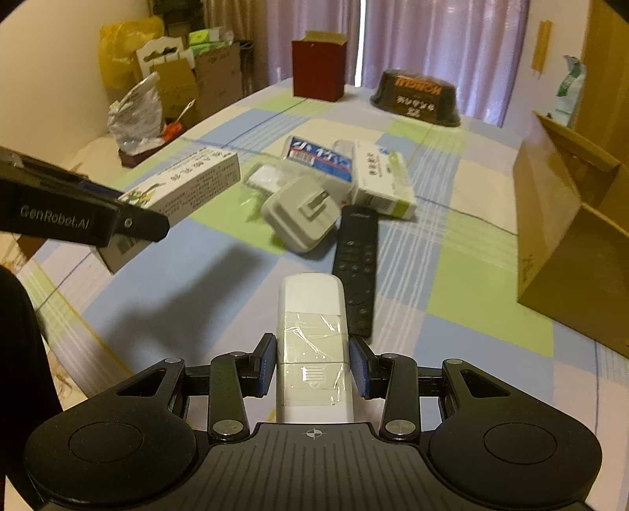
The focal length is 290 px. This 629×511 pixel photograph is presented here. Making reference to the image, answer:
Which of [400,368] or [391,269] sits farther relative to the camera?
[391,269]

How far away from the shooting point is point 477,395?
7.0 centimetres

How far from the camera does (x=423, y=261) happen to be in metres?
0.282

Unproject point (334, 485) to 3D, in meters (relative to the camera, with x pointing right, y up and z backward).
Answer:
(0.004, -0.036, -0.040)

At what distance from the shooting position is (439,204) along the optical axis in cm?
34.7

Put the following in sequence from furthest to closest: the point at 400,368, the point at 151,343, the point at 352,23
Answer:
the point at 352,23, the point at 151,343, the point at 400,368

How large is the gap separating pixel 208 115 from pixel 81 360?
4.043 feet

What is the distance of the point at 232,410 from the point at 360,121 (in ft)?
1.835

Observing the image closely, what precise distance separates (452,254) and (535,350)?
13.6 centimetres

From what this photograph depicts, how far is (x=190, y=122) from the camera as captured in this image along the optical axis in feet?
3.578

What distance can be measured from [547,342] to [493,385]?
235mm

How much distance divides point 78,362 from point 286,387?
0.716 ft

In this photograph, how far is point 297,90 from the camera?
585 mm

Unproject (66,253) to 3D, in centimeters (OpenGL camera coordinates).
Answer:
(-32.0, 2.5, -28.2)

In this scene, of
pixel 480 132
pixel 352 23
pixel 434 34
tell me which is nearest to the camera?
pixel 480 132

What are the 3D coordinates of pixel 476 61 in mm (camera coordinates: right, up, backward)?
(786, 1021, -984)

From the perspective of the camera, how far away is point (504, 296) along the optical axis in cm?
25.4

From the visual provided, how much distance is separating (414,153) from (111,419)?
49.4 cm

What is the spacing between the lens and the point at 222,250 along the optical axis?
287 millimetres

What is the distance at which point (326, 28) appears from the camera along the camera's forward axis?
3.845 ft

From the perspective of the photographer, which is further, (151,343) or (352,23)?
(352,23)

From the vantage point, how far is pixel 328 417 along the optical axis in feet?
0.380

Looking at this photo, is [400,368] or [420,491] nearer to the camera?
[420,491]
